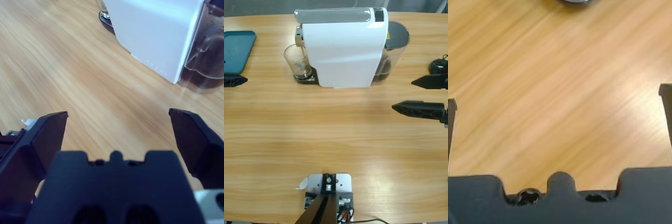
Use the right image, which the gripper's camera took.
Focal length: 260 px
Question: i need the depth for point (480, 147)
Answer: 27.3 cm.

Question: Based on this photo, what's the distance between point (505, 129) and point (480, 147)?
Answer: 3.1 cm.

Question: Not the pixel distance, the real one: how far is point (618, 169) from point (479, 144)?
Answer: 14.6 cm.

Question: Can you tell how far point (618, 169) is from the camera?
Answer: 27.4 cm.

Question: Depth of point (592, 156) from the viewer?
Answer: 27.5 cm.

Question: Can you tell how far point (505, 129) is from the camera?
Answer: 27.5 cm.

